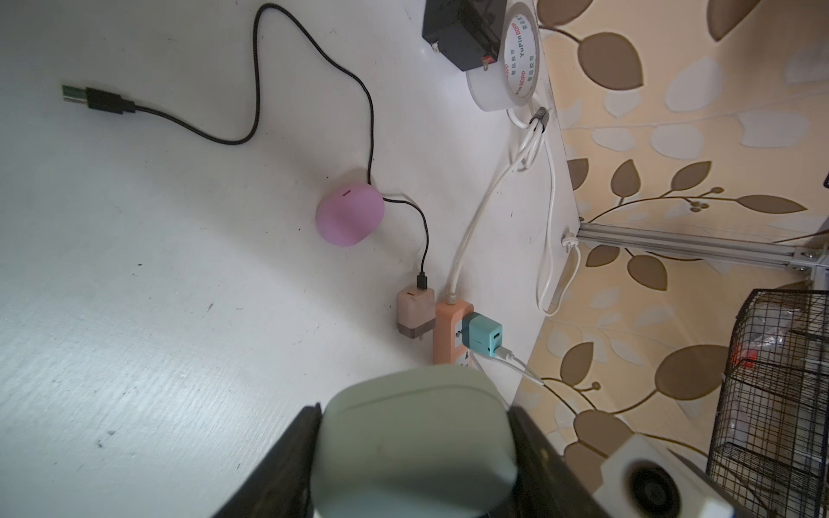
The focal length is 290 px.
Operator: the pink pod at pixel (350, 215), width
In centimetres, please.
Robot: 5.9
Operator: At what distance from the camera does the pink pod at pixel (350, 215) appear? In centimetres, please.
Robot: 23.2
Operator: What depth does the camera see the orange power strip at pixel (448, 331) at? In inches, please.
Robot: 14.3
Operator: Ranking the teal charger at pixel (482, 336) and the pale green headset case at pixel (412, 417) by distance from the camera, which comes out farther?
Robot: teal charger
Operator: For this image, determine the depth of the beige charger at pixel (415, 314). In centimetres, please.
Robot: 31.3
